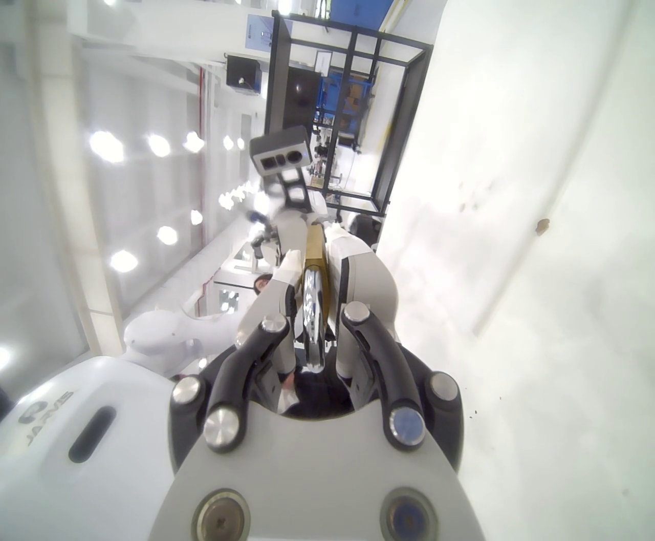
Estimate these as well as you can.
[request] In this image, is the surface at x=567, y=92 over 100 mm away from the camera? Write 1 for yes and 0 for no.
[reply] 1
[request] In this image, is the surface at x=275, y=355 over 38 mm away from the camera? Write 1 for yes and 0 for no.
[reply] 1
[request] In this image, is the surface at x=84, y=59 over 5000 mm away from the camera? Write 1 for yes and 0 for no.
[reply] 0
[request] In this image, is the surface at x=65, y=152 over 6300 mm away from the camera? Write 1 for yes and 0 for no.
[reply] 0
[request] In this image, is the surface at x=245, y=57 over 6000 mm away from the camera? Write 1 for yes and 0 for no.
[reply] 0
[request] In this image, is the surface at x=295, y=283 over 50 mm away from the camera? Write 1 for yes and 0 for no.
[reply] 1
